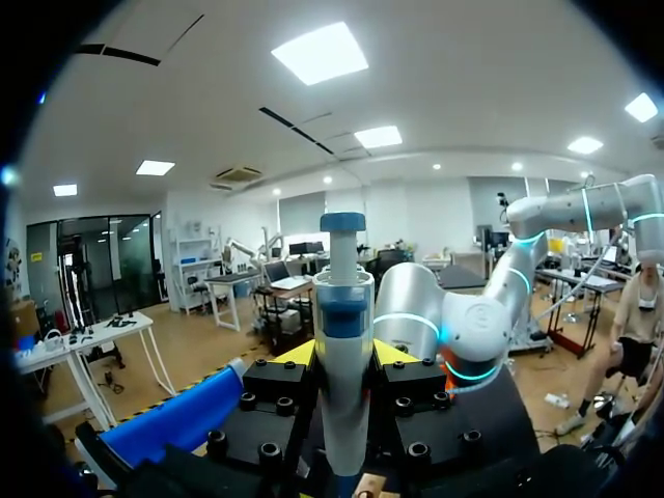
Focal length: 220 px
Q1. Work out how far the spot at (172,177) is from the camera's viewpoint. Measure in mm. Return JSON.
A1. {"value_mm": 2994}

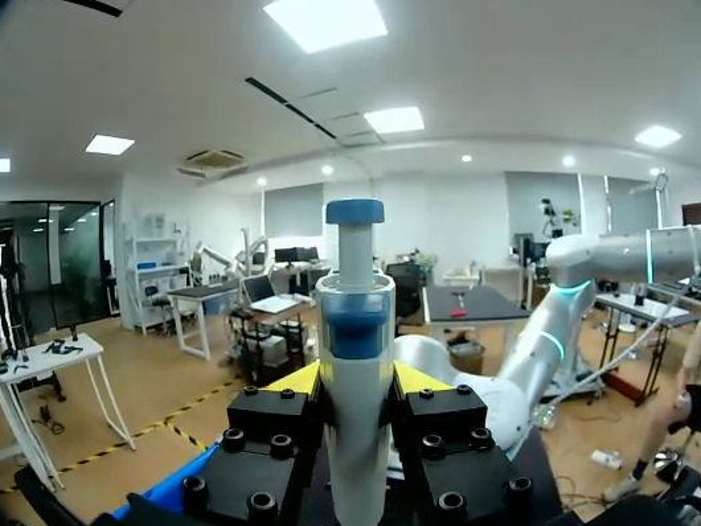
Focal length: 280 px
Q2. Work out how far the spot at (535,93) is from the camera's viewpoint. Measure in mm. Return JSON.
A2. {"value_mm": 1858}

